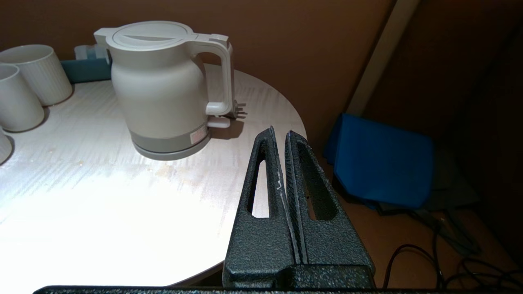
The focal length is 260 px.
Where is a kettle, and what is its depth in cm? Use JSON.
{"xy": [164, 85], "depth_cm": 34.6}
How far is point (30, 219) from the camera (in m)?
0.332
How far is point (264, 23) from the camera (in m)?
0.631
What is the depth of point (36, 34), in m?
0.624
